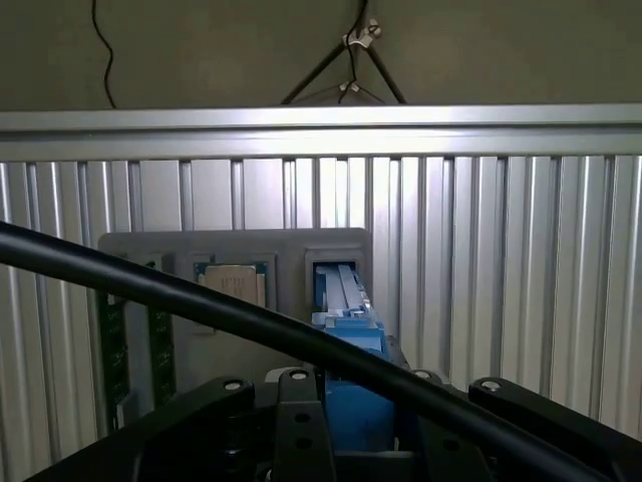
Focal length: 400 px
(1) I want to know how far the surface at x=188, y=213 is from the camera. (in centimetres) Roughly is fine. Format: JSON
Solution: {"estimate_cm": 30}
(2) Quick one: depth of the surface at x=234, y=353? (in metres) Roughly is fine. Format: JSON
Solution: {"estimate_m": 0.30}
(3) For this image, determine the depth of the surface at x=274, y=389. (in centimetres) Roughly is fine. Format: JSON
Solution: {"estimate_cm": 11}
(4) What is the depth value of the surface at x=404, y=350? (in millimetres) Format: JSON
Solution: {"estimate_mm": 309}
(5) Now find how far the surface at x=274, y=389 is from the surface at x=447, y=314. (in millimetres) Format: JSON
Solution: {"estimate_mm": 226}
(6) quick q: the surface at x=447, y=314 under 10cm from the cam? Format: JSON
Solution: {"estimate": false}
